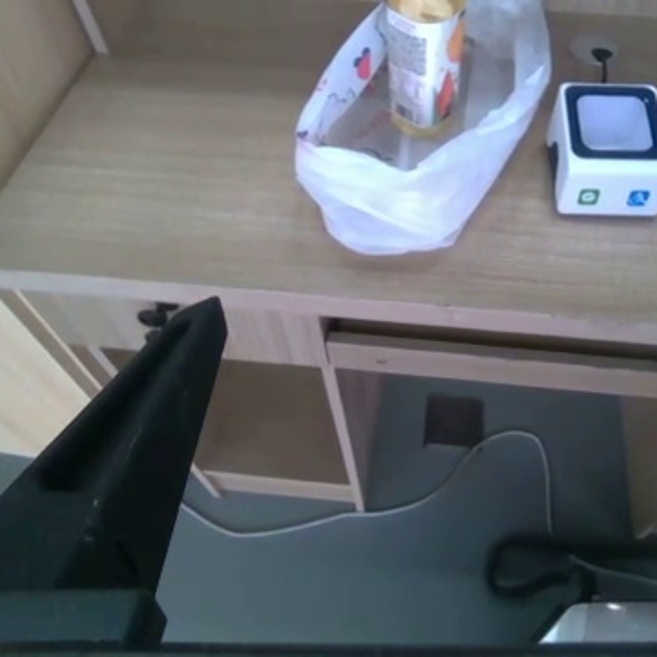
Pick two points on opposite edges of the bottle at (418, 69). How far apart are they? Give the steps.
Actual span ≈ 6.6 cm
Opposite edges: (389, 69), (458, 69)
Apparent span = 458 − 389 = 69 px
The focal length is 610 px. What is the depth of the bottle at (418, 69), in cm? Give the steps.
Depth = focal length × actual span / apparent span = 610 × 6.6 / 69 = 58.3 cm
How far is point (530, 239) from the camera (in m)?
0.552
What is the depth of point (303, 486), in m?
1.070
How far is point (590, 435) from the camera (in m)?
1.220
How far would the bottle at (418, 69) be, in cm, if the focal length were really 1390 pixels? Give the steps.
Depth = focal length × actual span / apparent span = 1390 × 6.6 / 69 = 133.0 cm
